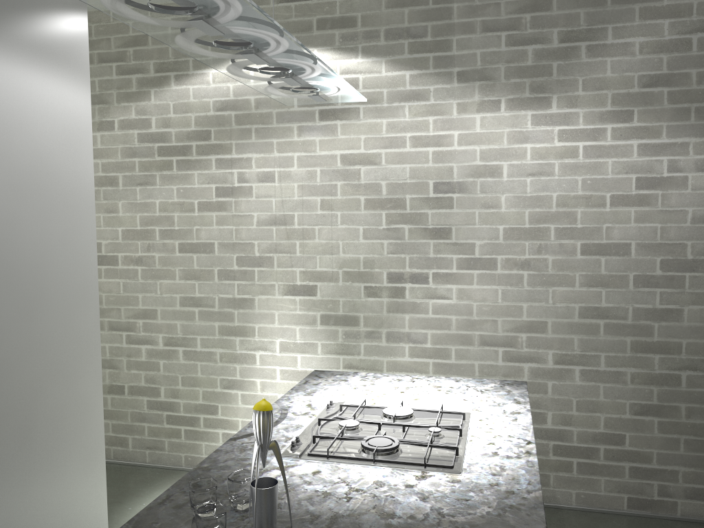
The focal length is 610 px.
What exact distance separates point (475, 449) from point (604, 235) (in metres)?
1.97

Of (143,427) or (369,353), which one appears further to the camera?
(143,427)

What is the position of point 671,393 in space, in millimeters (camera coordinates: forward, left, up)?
(3268, -1712, -695)

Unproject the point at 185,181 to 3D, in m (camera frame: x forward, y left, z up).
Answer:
(3.86, 1.06, 0.52)

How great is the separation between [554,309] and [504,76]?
1.31 meters

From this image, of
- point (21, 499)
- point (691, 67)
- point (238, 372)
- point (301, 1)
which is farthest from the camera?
point (238, 372)

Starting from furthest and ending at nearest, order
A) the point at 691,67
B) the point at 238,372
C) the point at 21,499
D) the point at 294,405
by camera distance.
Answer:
1. the point at 238,372
2. the point at 691,67
3. the point at 21,499
4. the point at 294,405

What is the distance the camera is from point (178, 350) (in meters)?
3.96

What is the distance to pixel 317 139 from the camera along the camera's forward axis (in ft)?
11.9

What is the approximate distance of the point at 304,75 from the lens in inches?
66.5

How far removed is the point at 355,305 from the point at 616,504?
183 cm

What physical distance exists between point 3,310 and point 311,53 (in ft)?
5.23

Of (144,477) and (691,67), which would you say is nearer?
(691,67)

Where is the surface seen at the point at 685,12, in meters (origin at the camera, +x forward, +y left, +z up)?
(3.12, -1.70, 1.29)

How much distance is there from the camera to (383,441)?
1.73 m

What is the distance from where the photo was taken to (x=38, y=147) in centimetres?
243

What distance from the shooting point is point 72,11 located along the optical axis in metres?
2.61

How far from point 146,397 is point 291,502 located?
2906 millimetres

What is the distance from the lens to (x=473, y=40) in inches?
133

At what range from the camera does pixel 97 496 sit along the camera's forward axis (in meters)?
2.80

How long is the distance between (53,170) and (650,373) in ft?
10.2

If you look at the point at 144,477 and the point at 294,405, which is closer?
the point at 294,405

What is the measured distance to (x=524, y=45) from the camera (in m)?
3.32
